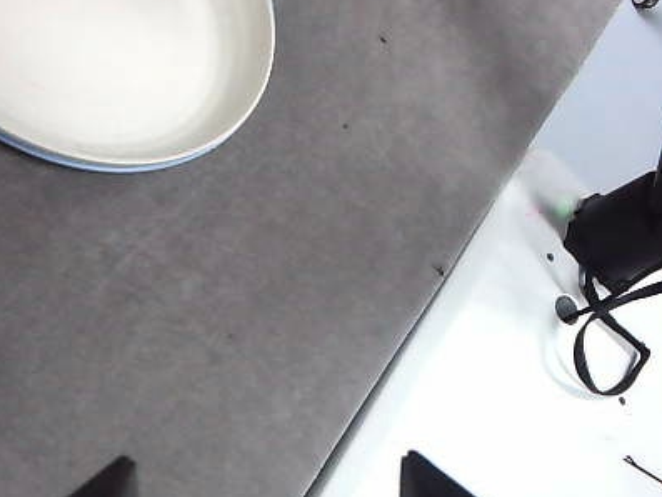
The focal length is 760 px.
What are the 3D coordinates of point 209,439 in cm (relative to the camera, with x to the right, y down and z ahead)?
(-5.9, 9.2, 35.8)

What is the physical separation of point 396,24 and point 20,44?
0.848 feet

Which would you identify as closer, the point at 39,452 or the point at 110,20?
the point at 39,452

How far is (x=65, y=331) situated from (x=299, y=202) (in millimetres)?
156

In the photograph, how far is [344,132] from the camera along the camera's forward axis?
47.4cm

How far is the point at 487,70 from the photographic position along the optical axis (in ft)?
1.852

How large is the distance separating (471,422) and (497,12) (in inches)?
12.59

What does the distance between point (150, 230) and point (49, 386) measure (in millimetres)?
95

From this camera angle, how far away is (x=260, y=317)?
396 mm

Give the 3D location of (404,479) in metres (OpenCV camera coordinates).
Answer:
(0.011, 0.035, 0.115)

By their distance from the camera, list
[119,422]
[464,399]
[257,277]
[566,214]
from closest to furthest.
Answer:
[119,422] < [257,277] < [464,399] < [566,214]

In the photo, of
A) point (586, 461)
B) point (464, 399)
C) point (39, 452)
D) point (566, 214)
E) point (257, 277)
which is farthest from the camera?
point (566, 214)

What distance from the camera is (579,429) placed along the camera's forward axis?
48.5cm

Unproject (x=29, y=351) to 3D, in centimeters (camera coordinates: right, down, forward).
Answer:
(-13.5, 4.6, 32.7)

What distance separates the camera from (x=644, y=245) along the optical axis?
48.2 centimetres

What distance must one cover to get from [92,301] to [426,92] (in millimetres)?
278

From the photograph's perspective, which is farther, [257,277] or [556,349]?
[556,349]

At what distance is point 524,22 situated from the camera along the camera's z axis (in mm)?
607

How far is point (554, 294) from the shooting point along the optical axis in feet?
1.698

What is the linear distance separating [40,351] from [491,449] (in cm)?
26.0

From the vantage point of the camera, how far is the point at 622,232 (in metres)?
0.494

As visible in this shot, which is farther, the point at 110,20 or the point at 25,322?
the point at 110,20

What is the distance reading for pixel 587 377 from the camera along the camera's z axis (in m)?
0.504
